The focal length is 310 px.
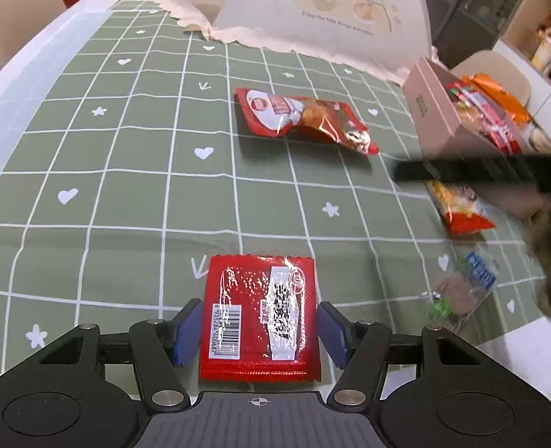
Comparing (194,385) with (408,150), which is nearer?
(194,385)

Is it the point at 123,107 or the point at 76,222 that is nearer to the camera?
the point at 76,222

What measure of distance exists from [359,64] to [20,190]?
1.499 feet

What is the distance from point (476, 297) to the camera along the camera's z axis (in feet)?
0.743

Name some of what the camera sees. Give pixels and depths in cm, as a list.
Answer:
- red chicken-snack pouch (304, 120): 24.7 cm
- yellow-red packet (459, 209): 26.1 cm
- green checked tablecloth (113, 176): 19.4 cm
- blue label (480, 270): 23.1 cm
- flat red snack packet (259, 316): 13.9 cm

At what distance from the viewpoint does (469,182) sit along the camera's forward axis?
0.118m

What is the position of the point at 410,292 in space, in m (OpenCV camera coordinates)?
(0.101, 0.050, 0.208)

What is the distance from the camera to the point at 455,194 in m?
0.271

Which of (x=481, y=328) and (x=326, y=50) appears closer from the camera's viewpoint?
(x=481, y=328)

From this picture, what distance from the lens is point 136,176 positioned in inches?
7.86

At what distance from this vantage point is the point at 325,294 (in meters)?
0.189

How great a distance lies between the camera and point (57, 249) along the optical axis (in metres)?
0.152

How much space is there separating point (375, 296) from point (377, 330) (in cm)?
11.0

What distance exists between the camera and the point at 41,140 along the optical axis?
0.638 ft

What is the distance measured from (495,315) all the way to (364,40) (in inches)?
16.42

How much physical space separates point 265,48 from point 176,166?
0.264 metres

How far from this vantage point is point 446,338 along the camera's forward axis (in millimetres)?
81

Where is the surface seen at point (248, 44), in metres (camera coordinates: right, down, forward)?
(-0.033, -0.245, 0.367)
